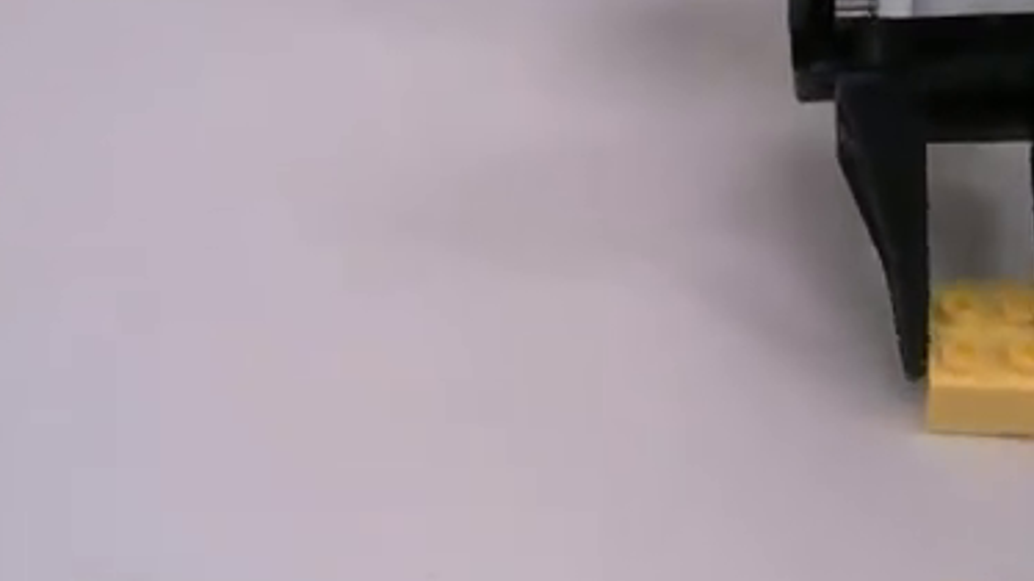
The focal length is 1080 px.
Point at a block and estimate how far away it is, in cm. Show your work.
Pixel: (993, 355)
Edges: (995, 283), (995, 435)
Apparent size = 435 - 283 = 152 px
Real size ~ 4.0 cm
Distance from the camera = focal length * real size / apparent size = 1080 * 4.0 / 152 = 28.4 cm
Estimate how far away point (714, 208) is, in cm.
34.4
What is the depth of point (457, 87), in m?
0.395
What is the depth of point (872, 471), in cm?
27.2
